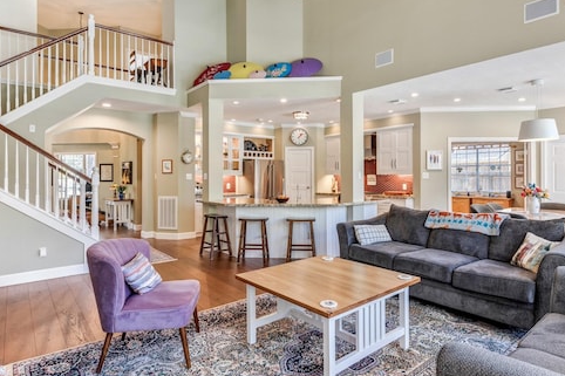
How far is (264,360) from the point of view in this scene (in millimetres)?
2642

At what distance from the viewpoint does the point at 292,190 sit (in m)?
9.23

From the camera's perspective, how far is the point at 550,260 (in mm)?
2839

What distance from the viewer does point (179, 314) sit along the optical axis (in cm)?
259

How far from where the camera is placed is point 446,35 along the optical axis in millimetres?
4172

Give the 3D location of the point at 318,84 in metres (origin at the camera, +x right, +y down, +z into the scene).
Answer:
(0.60, -1.72, 5.72)

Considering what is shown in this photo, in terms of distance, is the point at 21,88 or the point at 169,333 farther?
the point at 21,88

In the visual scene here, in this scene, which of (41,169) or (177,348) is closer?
(177,348)

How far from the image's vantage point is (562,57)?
3.76 meters

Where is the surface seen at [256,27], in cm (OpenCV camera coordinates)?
(-49, -299, 640)

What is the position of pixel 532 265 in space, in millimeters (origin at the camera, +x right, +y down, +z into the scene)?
(2273, 696, 3168)

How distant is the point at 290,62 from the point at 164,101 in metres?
2.42

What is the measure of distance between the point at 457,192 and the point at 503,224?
5049 millimetres

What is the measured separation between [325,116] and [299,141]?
4.94 feet

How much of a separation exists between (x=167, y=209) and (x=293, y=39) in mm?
4303

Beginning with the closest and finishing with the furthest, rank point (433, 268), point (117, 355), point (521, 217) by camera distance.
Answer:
point (117, 355) → point (433, 268) → point (521, 217)

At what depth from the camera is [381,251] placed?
13.3ft

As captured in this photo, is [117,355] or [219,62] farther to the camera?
[219,62]

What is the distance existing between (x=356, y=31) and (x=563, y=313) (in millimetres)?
4478

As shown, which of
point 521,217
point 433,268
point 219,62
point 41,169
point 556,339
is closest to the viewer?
point 556,339

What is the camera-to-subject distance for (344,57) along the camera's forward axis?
5.53m

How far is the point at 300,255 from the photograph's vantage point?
5.79 meters

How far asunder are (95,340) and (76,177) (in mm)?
2672
